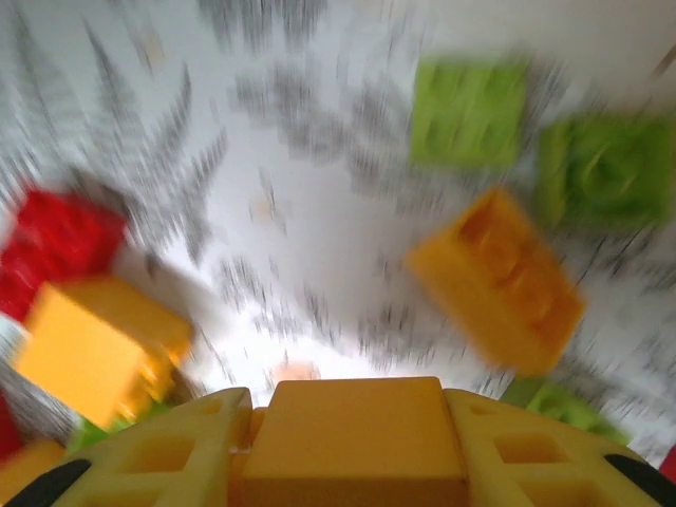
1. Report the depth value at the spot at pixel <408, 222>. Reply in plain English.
Approximately 14.7 centimetres.
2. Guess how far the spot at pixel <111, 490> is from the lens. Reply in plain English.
It's 5.5 centimetres away.
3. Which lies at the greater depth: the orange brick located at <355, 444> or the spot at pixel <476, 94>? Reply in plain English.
It would be the spot at pixel <476, 94>.
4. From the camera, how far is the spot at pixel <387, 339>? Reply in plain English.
Around 15.1 centimetres.
